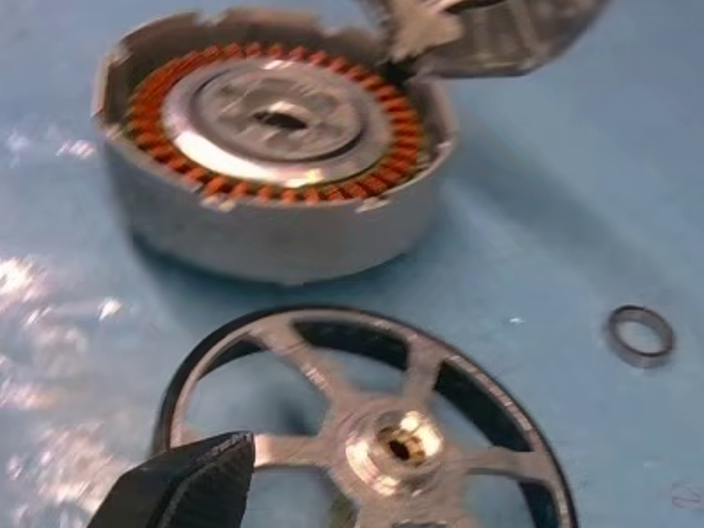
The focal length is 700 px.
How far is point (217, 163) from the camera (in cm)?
17.5
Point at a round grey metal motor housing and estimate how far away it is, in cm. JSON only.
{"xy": [281, 241], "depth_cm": 17.2}
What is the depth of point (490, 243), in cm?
22.8
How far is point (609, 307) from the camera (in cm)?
22.5
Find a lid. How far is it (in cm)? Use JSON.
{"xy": [465, 7], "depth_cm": 19.7}
